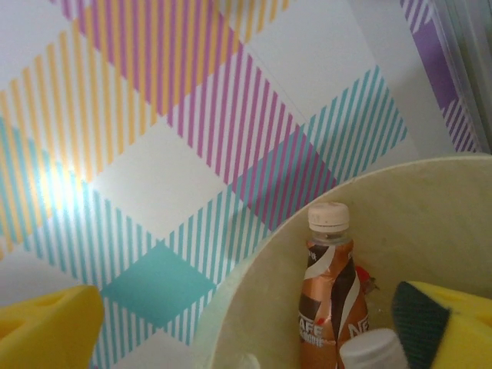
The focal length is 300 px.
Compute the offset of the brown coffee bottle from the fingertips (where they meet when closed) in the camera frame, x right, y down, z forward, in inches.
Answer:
(2.6, 2.2, 5.6)
